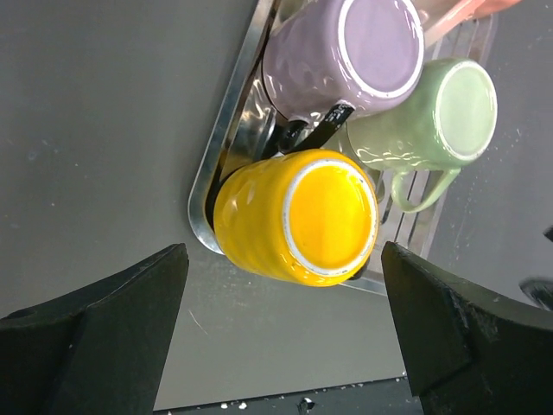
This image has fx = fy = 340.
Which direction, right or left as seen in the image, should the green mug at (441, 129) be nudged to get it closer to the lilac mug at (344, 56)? left
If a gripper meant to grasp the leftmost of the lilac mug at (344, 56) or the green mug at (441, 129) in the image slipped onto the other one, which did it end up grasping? the green mug
